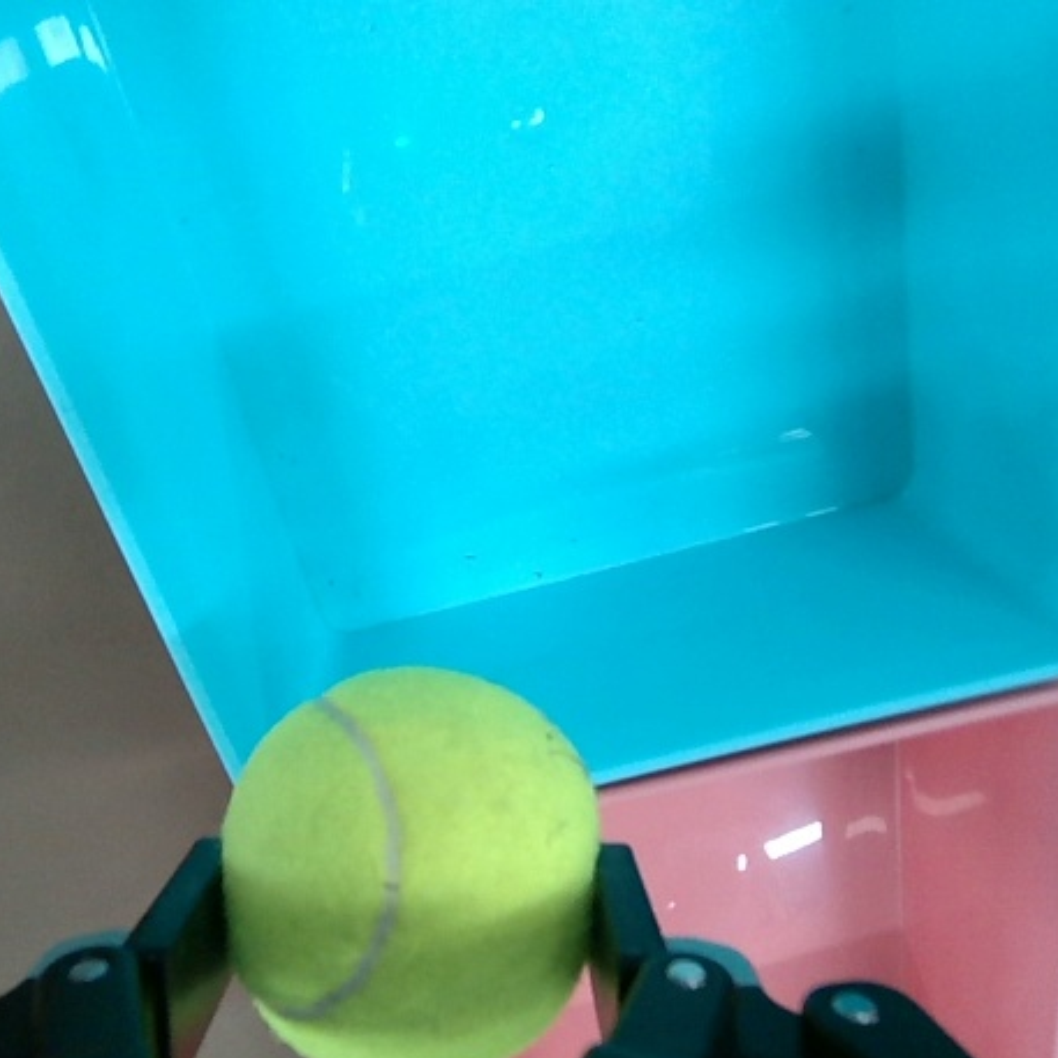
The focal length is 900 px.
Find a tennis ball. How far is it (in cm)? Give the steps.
Location: (413, 827)
Edges: (225, 876), (593, 876)
Apparent size = 593 - 225 = 368 px
Real size ≈ 5.8 cm
Distance from the camera = focal length × real size / apparent size = 900 × 5.8 / 368 = 14.2 cm
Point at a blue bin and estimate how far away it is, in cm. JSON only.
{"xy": [674, 369], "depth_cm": 30.4}
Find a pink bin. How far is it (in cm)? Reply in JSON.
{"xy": [906, 855], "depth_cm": 39.7}
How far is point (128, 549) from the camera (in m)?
0.204
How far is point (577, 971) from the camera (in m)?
0.144
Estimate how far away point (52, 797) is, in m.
0.351
